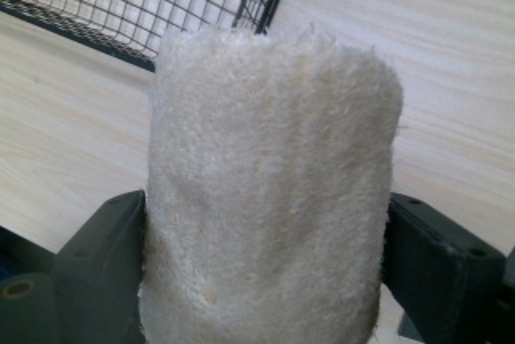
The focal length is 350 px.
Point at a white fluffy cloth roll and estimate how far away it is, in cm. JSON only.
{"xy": [277, 108], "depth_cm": 6.2}
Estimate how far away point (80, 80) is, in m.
0.295
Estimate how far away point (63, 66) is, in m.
0.297
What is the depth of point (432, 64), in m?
0.230
